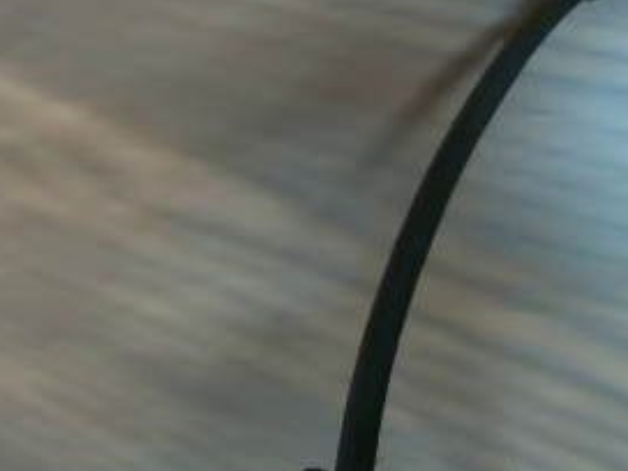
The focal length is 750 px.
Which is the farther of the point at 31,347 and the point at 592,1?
the point at 31,347

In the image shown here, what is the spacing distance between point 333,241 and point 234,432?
4.3 cm

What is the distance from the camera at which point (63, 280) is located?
0.155 m

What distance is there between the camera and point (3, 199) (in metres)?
0.157

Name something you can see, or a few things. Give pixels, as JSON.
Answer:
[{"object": "cable", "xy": [395, 294]}]

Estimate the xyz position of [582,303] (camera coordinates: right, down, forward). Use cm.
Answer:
(4.9, 1.2, 13.4)

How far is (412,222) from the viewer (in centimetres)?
13.7

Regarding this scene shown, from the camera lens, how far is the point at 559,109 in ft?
0.436

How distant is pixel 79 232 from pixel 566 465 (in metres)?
0.105

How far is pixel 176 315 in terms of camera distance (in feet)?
0.494

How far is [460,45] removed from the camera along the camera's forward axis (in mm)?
136

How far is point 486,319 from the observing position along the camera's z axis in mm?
138

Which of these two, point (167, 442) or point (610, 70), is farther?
point (167, 442)

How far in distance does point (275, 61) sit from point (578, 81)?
0.183ft

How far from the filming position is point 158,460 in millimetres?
153

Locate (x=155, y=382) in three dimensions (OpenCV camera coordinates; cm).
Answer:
(-3.1, 2.9, 15.2)

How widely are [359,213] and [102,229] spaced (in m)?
0.052
